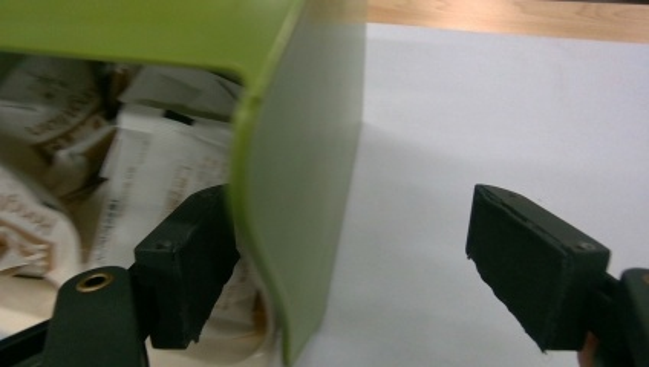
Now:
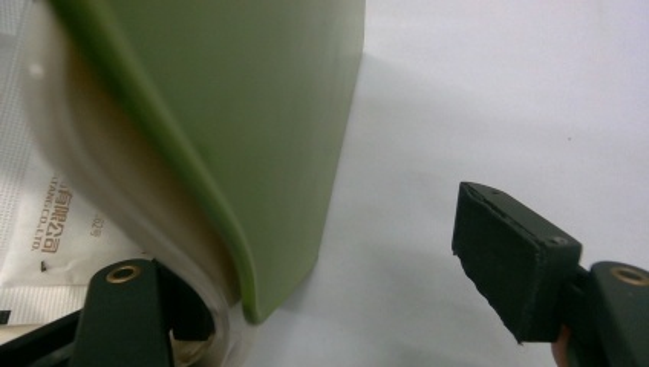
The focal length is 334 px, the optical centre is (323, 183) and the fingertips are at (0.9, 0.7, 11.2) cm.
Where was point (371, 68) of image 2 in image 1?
[370, 135]
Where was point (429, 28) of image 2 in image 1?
[419, 101]
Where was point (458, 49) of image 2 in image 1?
[444, 120]
